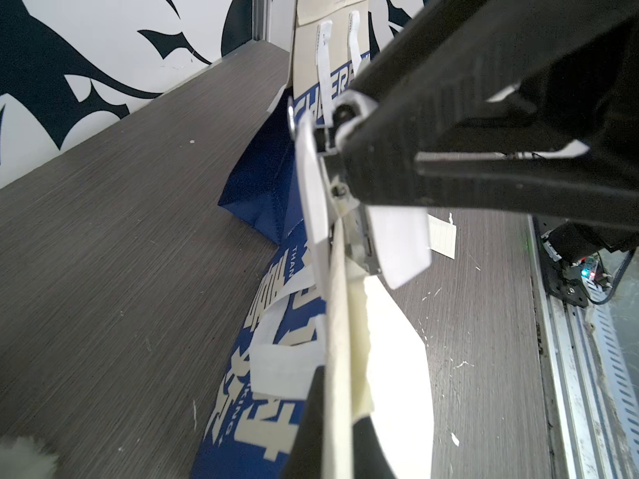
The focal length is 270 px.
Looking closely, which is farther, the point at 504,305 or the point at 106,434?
the point at 504,305

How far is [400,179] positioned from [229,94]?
0.567m

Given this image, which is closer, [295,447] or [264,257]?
[295,447]

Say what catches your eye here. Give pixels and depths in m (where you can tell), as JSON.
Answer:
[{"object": "small white stapler", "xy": [391, 236], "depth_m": 0.078}, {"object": "receipt", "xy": [396, 365]}]

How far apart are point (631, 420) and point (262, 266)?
1.711 feet

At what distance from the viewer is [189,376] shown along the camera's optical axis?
0.273 m

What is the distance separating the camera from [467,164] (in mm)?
61

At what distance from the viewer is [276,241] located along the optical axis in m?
0.359

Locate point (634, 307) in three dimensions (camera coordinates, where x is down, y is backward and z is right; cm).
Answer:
(11.3, -45.3, 55.9)

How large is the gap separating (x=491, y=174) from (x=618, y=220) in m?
0.031

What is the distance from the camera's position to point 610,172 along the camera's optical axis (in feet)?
0.192

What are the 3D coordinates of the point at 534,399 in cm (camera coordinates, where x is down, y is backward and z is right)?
(19.0, -33.3, 27.2)

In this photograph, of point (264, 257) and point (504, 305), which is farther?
point (504, 305)

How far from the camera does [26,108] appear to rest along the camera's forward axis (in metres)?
0.336

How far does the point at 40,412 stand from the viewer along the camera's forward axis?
24.0 centimetres

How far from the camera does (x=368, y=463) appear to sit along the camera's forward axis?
0.056 metres

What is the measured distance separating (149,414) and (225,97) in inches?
19.04

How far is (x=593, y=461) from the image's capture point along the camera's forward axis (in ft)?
1.010
